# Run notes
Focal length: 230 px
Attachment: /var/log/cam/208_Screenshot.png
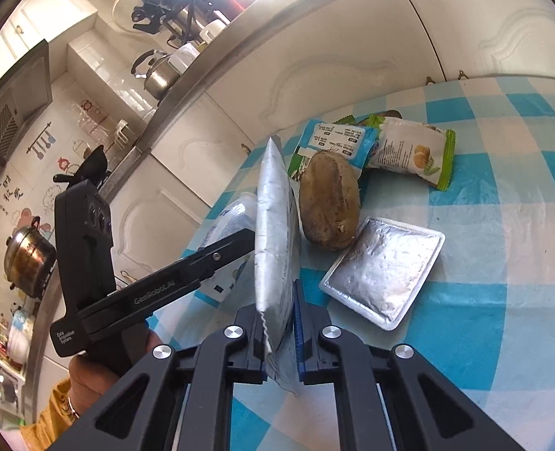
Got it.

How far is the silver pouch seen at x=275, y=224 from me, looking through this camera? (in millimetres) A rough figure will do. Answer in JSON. {"result_mm": 100}
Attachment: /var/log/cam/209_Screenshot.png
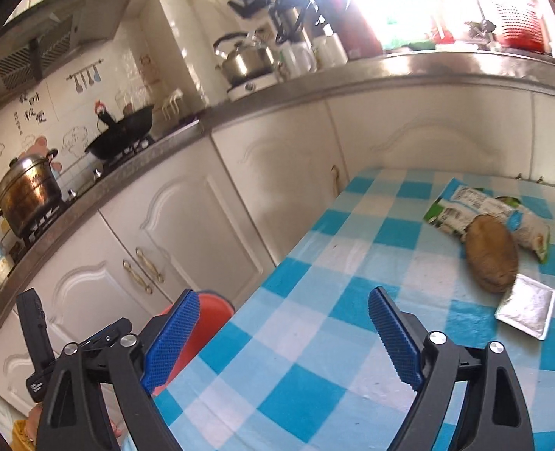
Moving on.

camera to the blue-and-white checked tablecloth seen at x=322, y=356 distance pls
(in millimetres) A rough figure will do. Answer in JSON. {"result_mm": 179}
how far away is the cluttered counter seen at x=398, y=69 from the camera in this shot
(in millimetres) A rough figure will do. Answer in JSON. {"result_mm": 267}
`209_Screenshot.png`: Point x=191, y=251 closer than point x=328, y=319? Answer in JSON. {"result": false}
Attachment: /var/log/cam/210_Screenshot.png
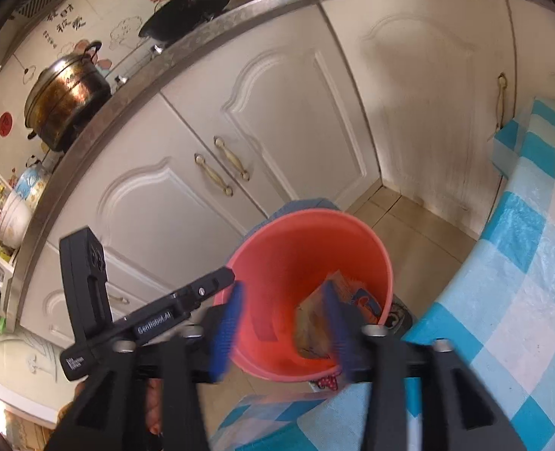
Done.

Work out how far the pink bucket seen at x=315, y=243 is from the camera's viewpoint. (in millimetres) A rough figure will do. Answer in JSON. {"result_mm": 342}
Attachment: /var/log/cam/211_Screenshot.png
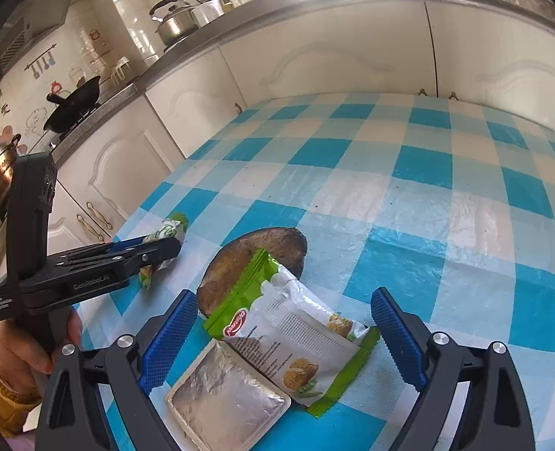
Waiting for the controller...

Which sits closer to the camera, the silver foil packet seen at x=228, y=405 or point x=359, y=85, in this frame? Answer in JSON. {"result": "silver foil packet seen at x=228, y=405"}
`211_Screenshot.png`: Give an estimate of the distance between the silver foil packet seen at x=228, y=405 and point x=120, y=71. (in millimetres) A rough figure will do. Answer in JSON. {"result_mm": 1240}
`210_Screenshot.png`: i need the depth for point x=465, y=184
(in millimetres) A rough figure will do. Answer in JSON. {"result_mm": 437}
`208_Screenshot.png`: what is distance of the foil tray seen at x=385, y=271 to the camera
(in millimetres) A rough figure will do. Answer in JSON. {"result_mm": 121}
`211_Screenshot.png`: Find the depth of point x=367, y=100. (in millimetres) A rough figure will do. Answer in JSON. {"result_mm": 299}
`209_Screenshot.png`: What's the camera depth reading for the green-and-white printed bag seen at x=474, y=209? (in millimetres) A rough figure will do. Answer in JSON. {"result_mm": 200}
